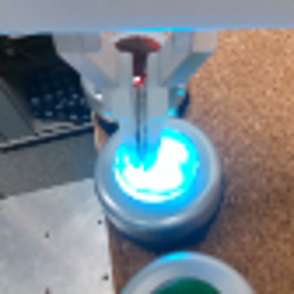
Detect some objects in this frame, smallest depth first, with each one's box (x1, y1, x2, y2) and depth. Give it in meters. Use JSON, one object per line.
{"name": "glowing blue button", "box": [116, 130, 200, 203], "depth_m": 0.179}
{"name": "perforated metal plate", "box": [0, 178, 116, 294], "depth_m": 0.665}
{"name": "black keyboard", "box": [28, 66, 91, 122], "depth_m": 1.699}

